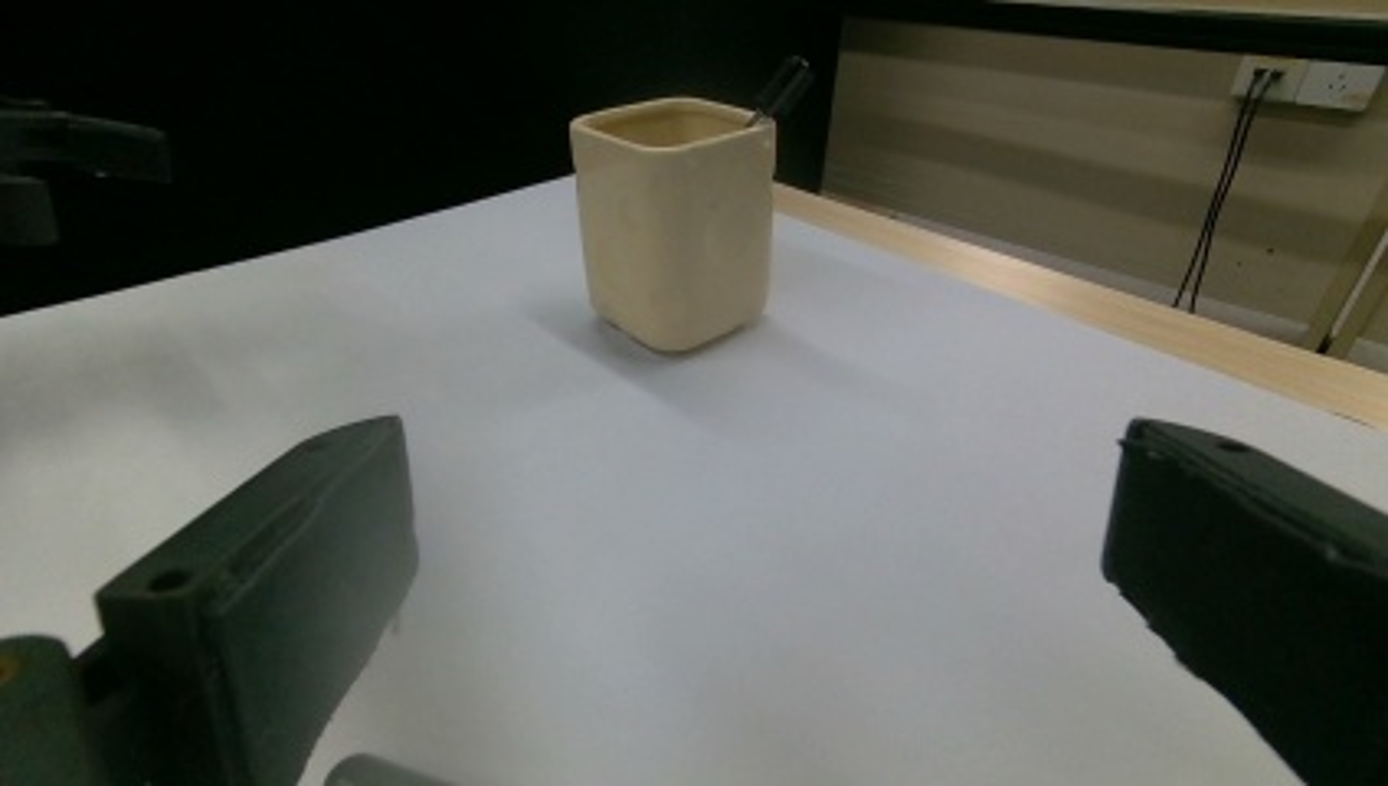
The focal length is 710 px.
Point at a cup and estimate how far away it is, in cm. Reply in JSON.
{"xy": [679, 221], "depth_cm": 32.6}
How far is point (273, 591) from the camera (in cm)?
6.1
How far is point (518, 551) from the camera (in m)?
0.26
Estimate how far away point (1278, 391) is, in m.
0.36
